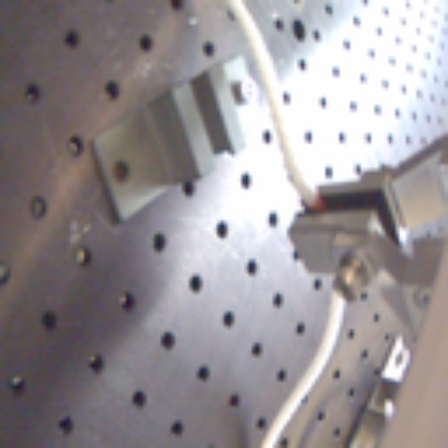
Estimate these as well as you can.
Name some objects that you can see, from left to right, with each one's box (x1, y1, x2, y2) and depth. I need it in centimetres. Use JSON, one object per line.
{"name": "grey metal block", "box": [94, 84, 214, 220], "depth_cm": 15.3}
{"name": "grey metal bracket", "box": [94, 56, 256, 220], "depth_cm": 14.4}
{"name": "grey metal bracket", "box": [346, 336, 410, 448], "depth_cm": 25.9}

